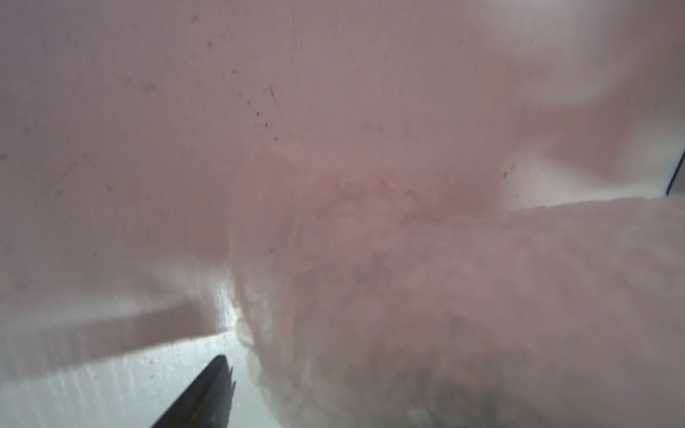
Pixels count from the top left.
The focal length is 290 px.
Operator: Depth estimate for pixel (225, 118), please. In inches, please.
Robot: 3.3in
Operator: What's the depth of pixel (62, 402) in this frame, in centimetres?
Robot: 8.7cm
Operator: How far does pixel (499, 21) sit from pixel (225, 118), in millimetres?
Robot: 110mm
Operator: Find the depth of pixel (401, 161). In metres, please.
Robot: 0.115m
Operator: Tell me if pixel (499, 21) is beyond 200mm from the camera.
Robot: Nope
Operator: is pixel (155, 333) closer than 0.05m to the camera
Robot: Nope
